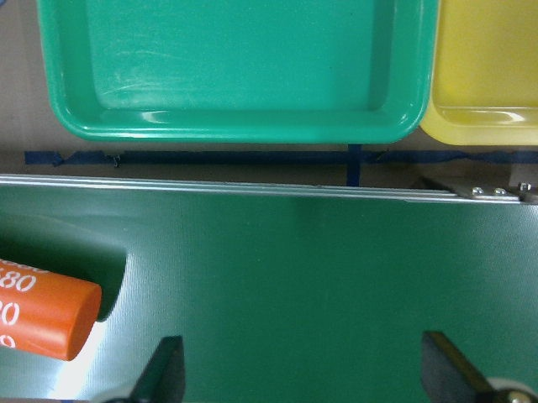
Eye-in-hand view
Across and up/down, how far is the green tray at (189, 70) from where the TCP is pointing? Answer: The move is 69 mm left and 136 mm up.
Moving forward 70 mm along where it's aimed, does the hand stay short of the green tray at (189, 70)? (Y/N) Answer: Y.
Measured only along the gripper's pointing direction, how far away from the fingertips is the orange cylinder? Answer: Approximately 57 mm.
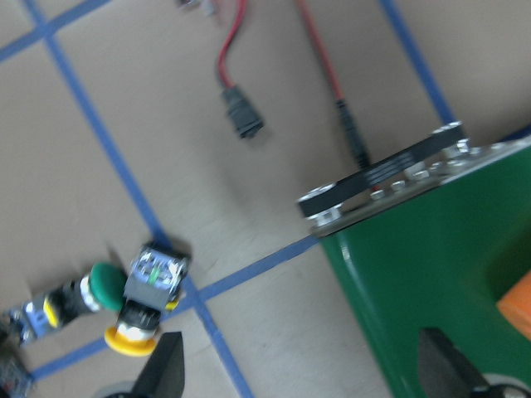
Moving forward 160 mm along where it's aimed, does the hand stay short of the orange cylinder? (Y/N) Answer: N.
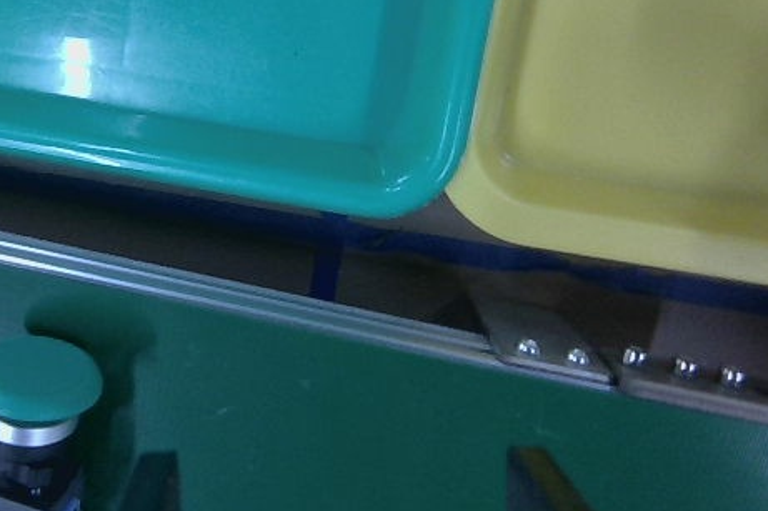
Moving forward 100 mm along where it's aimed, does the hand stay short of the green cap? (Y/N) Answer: N.
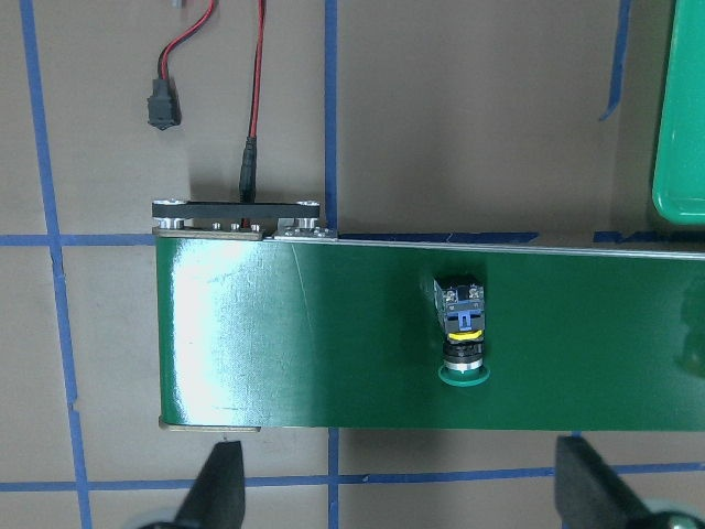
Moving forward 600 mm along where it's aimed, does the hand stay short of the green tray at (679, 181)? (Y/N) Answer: N.
